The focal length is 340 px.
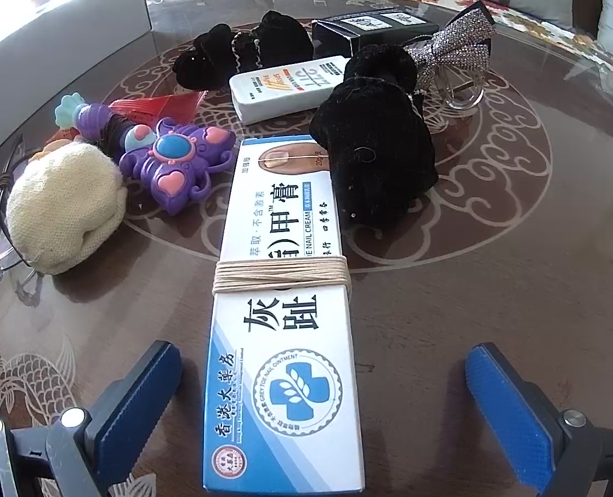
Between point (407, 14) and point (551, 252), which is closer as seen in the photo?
point (551, 252)

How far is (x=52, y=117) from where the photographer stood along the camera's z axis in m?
0.24

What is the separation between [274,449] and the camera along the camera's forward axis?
0.07 metres

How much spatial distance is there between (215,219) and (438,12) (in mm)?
458

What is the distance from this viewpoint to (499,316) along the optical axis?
4.68 inches

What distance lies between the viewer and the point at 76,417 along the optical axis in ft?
0.21

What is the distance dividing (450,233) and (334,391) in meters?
0.10

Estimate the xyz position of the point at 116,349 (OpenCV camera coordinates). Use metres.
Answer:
(-0.077, 0.041, 0.117)

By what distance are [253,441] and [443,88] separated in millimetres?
230

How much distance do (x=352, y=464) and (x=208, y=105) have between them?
225 millimetres

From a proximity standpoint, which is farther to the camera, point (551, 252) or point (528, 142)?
point (528, 142)

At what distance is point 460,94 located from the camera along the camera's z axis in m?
0.20

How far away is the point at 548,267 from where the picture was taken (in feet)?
0.43

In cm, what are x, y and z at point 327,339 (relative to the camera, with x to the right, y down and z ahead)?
(0.6, 2.5, 9.0)

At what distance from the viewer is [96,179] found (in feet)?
0.43

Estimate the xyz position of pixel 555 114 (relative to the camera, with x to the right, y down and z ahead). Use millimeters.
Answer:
(210, -115, 212)

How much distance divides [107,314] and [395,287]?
122mm

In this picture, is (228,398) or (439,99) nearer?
(228,398)

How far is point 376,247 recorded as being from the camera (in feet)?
0.46

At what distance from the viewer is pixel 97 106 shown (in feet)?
0.52

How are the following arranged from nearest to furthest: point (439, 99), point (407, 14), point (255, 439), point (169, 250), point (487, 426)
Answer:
point (255, 439) < point (487, 426) < point (169, 250) < point (439, 99) < point (407, 14)

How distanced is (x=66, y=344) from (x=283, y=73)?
0.20 m

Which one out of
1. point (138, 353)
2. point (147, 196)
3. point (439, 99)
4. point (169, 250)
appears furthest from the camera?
point (439, 99)
